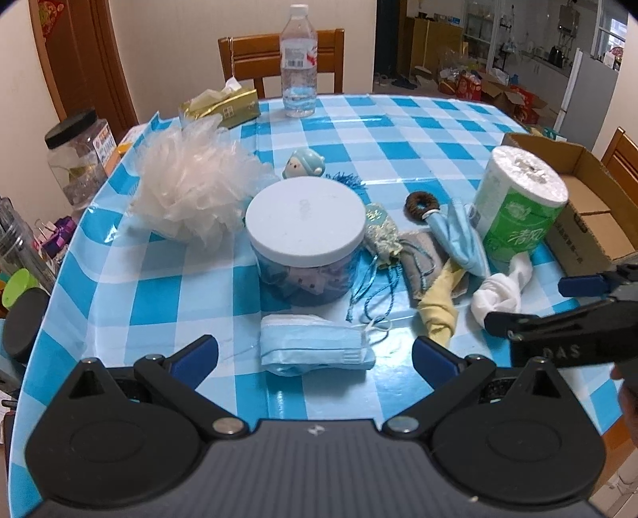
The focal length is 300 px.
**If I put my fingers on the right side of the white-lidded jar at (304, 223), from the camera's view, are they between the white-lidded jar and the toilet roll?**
yes

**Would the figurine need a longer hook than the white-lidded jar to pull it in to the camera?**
yes

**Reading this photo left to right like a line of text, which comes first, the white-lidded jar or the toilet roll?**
the white-lidded jar

